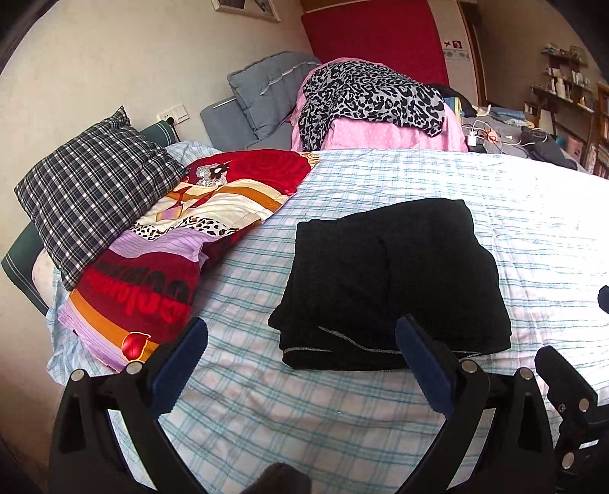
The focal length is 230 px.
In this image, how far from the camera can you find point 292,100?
4.518 ft

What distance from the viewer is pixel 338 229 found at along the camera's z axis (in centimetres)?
29.3

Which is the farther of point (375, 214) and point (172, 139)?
point (172, 139)

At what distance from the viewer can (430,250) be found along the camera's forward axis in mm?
240

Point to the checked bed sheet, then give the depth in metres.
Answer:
[343, 418], 0.187 metres

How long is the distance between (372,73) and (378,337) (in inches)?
47.35

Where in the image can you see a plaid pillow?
(95,182)

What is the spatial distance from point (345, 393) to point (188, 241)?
11.83 inches

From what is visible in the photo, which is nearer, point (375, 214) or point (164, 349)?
point (164, 349)

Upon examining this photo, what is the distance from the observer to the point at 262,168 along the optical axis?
0.551 m

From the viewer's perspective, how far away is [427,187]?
1.488 ft

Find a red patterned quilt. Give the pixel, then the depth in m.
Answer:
(183, 243), 0.327 m

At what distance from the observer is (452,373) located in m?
0.061

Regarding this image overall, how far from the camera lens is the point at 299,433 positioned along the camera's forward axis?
18.0 cm

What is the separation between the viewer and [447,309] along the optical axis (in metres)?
0.199

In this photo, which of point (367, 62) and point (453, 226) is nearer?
point (453, 226)

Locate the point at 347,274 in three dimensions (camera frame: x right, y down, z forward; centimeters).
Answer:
(5.0, 2.5, 25.2)

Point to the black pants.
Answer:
[388,281]

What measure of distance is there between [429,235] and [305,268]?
155 mm

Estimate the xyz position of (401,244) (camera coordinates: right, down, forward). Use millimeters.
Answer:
(117, -7, 257)

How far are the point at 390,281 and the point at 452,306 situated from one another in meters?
0.074
